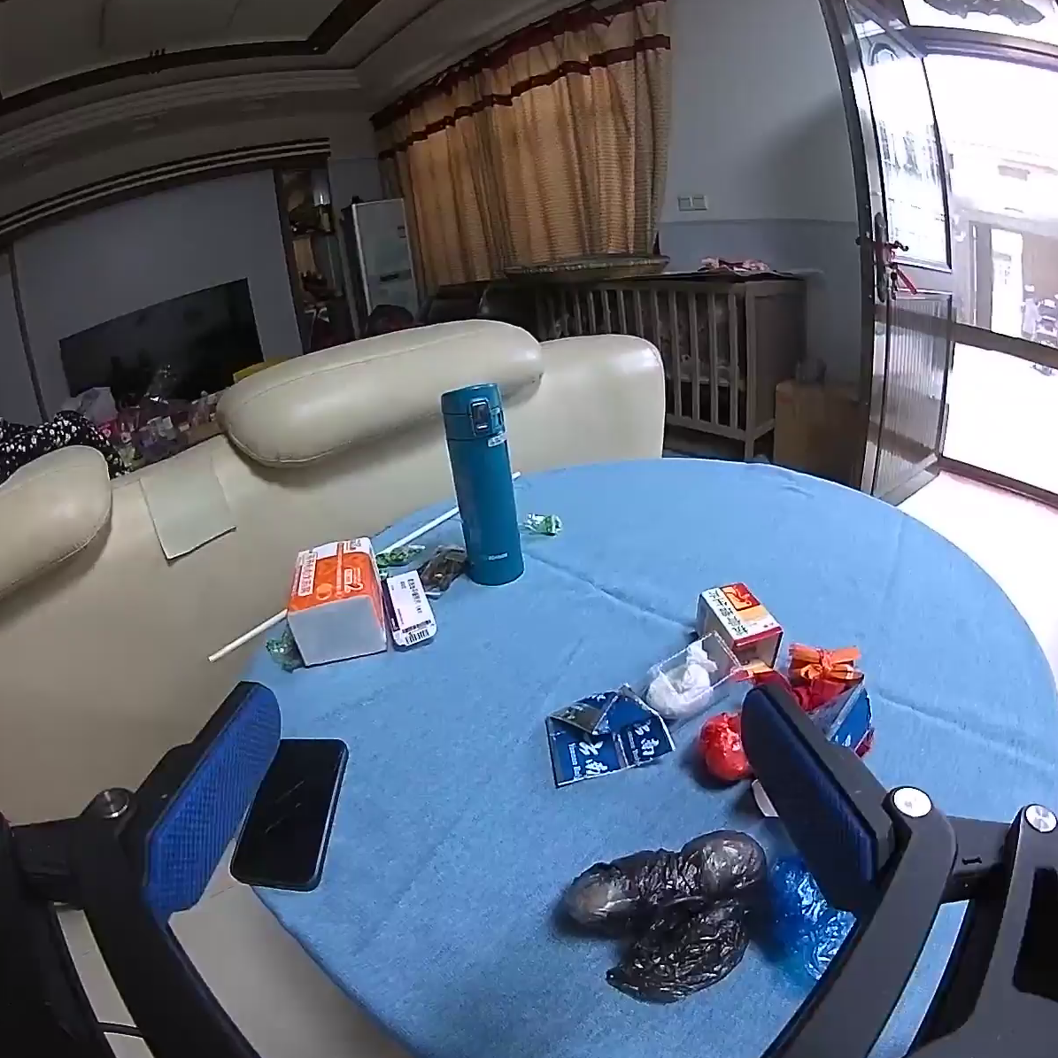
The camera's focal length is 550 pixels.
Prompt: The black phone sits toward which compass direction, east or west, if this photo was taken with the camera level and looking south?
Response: east

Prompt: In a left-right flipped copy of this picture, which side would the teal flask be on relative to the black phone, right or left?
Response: left

